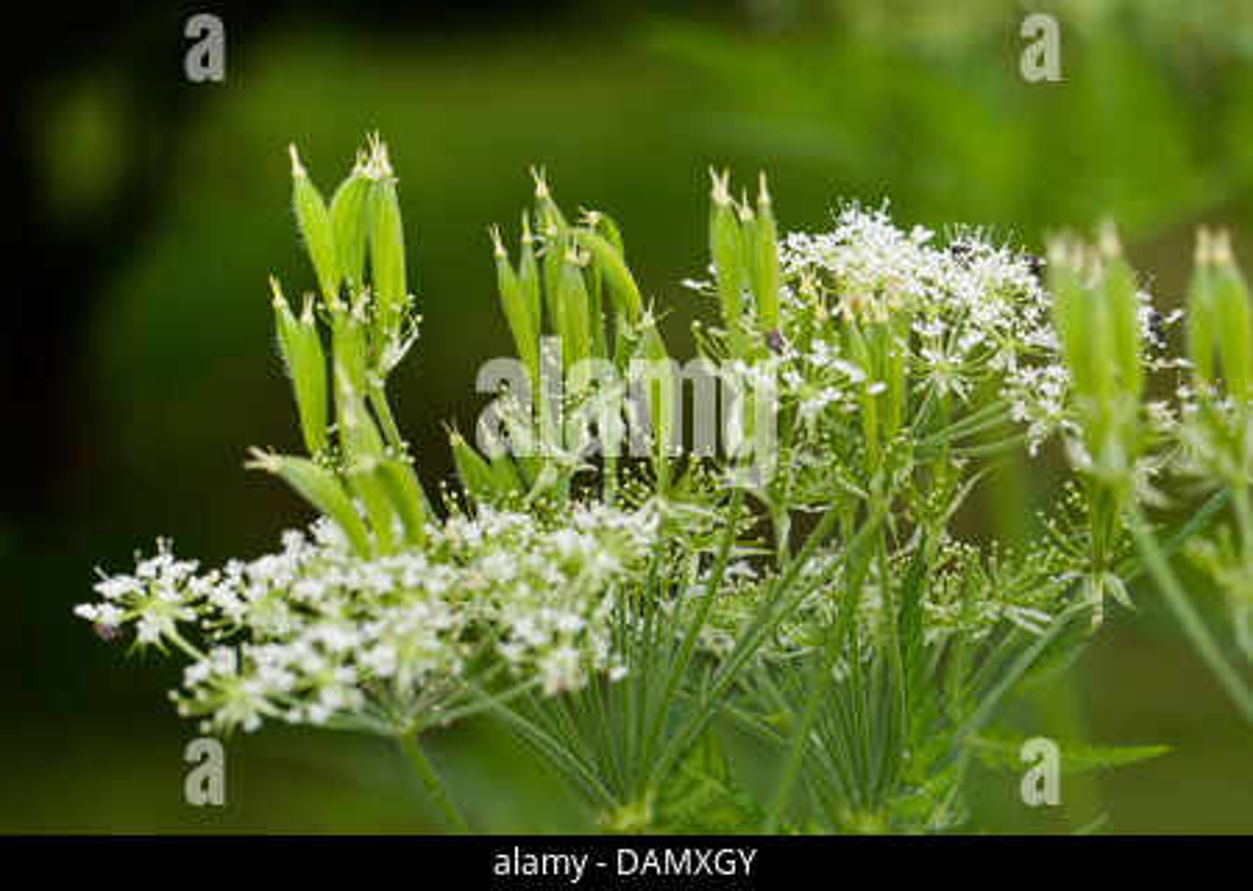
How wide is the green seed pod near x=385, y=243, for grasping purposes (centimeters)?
0.3 cm.
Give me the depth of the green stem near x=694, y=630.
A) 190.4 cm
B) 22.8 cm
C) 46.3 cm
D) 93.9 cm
B
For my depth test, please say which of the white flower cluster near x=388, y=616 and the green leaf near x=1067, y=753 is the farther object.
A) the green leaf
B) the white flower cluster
A
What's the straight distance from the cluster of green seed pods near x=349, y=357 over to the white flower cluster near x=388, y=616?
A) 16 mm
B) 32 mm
B
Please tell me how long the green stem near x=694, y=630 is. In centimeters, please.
3.0 cm.
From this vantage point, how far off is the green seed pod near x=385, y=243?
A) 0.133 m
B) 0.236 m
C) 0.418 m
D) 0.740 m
B
